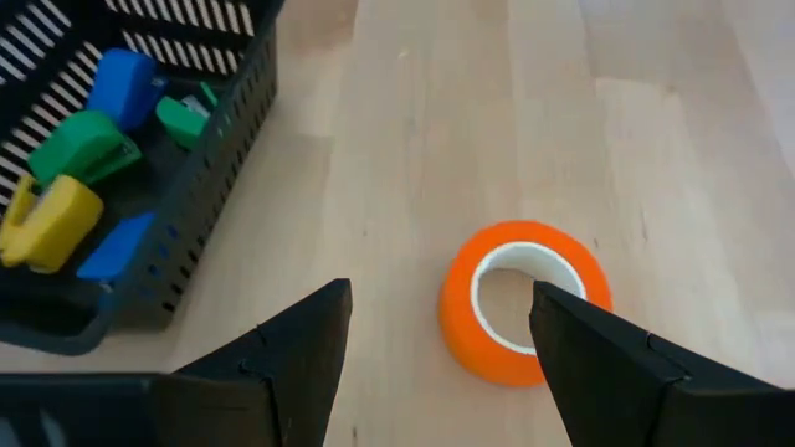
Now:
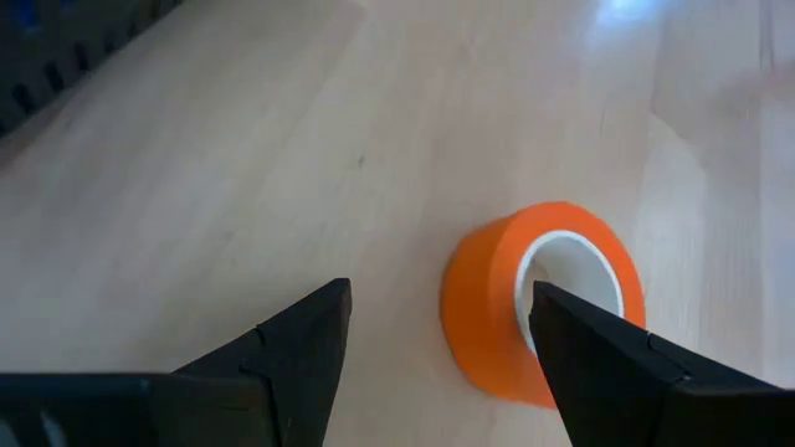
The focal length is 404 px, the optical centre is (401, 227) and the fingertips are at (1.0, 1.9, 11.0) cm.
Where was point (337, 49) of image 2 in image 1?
[326, 168]
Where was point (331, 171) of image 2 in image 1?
[347, 249]
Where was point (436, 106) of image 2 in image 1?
[405, 173]
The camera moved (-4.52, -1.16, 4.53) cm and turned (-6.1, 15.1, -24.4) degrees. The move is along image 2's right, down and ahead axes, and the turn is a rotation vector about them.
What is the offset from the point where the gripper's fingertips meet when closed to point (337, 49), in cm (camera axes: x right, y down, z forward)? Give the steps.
Same point in image 1: (326, 168)
Lens distortion: small
Corrected for the turn = (326, 168) rotated by (6.1, -15.1, 24.4) degrees = (253, 65)
Disparity in x = 253 - 337 = -84 px
Pixels from centre = 253 - 401 = -148 px
Depth = (focal length * move right - pixels from centre * move ahead) / disparity = (404 * (-4.52) - (-148) * 4.53) / (-84) = (-1826.08 - (-670.44)) / (-84) = -1155.64 / (-84) = 13.8 cm
Right of the camera = (x - centre x) * depth / focal length = (337 - 401) * 13.8 / 404 = -2.2 cm
Down from the camera = (y - centre y) * depth / focal length = (49 - 227) * 13.8 / 404 = -6.1 cm
From the fingertips = (right, down, depth) - fingertips = (-2.2, -6.1, 13.8) - (1.0, 1.9, 11.0) = (-3.2, -8.0, 2.8) cm
Is that point where the fingertips would close? no
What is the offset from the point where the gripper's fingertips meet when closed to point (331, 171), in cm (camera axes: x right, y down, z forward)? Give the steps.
Same point in image 1: (347, 249)
Lens distortion: small
Corrected for the turn = (347, 249) rotated by (6.1, -15.1, 24.4) degrees = (240, 157)
Disparity in x = 240 - 331 = -91 px
Pixels from centre = 240 - 401 = -161 px
Depth = (focal length * move right - pixels from centre * move ahead) / disparity = (404 * (-4.52) - (-161) * 4.53) / (-91) = (-1826.08 - (-729.33)) / (-91) = -1096.75 / (-91) = 12.1 cm
Right of the camera = (x - centre x) * depth / focal length = (331 - 401) * 12.1 / 404 = -2.1 cm
Down from the camera = (y - centre y) * depth / focal length = (171 - 227) * 12.1 / 404 = -1.7 cm
From the fingertips = (right, down, depth) - fingertips = (-2.1, -1.7, 12.1) - (1.0, 1.9, 11.0) = (-3.1, -3.6, 1.1) cm
Is that point where the fingertips would close? no
